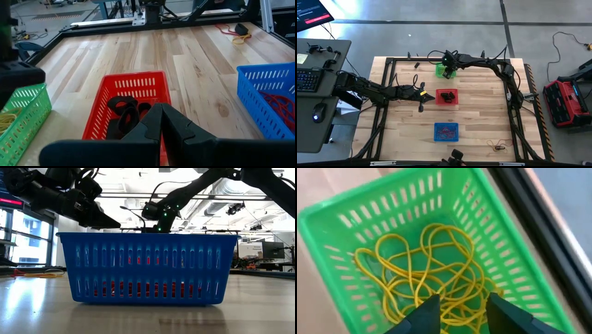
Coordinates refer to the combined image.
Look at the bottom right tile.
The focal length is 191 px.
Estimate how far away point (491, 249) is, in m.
0.148
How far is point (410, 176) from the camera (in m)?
0.119
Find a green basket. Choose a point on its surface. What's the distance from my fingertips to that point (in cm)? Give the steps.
Where the fingertips would meet: at (466, 301), depth ~ 10.9 cm
Green basket: at (321, 219), depth ~ 10.9 cm
Ahead = object depth - fingertip depth = 10.9 - 10.9 = 0.0 cm
Right of the fingertips ~ -8.4 cm
Down from the fingertips ~ -4.7 cm
Straight-line distance = sqrt(ahead**2 + right**2 + down**2) = sqrt(0.0**2 + (-8.4)**2 + (-4.7)**2) = 9.6 cm
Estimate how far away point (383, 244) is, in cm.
15.9
